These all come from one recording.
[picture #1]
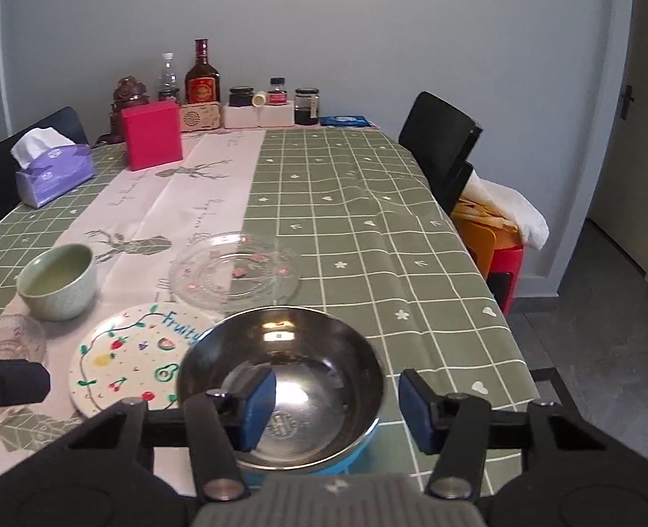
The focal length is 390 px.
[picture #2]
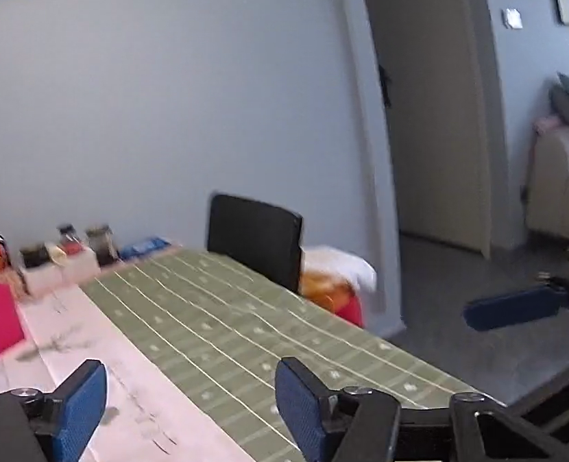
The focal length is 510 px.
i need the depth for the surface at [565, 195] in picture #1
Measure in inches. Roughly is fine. 50 inches
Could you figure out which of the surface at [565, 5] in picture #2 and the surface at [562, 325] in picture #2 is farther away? the surface at [565, 5] in picture #2
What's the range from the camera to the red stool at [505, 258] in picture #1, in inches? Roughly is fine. 39 inches
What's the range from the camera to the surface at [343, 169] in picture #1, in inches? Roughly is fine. 29 inches
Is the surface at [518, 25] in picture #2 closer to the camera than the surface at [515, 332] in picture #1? no
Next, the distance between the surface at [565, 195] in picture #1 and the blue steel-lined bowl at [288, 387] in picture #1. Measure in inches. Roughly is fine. 56 inches
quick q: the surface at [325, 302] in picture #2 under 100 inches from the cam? yes
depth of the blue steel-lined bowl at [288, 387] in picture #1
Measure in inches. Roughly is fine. 10 inches
